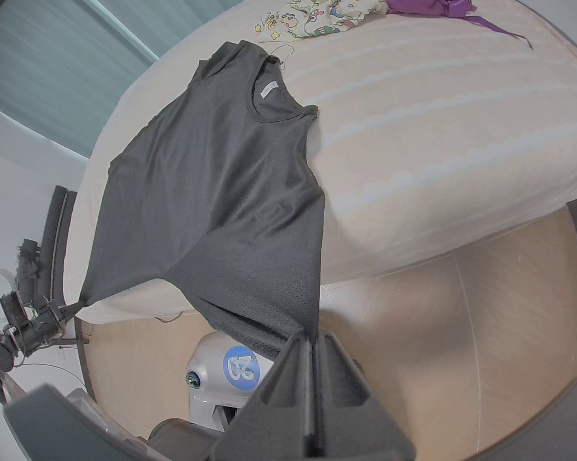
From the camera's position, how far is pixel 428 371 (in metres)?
0.382

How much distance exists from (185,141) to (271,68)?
194mm

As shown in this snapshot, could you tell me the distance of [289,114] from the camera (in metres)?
0.222

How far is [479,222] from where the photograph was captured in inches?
6.46

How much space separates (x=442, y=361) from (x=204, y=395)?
0.643 meters

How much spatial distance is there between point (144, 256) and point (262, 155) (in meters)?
0.237

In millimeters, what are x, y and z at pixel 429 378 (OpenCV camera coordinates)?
(391, 426, 374)

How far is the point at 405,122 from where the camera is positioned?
16.6 centimetres

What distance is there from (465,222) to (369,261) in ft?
0.405

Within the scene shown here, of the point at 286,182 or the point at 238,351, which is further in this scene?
the point at 238,351

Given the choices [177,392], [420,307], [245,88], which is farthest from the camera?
[177,392]

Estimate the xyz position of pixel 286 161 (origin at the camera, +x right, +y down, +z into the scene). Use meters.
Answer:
(-0.003, -0.074, 0.201)

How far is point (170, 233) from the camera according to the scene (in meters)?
0.250

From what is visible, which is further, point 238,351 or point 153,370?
point 153,370

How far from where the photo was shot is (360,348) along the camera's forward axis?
0.482 m

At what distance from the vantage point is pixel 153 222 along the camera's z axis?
27.5 centimetres

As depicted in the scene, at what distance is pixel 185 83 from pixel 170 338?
103.4 centimetres

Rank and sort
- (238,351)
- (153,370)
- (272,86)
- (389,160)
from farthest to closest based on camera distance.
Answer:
(153,370) → (238,351) → (272,86) → (389,160)

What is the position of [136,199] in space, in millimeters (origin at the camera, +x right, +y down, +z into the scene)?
(-297, -60, 322)

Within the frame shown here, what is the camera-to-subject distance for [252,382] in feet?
1.065

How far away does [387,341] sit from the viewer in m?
0.458

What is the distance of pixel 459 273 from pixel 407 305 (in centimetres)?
18.4

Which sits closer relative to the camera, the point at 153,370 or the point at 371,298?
the point at 371,298
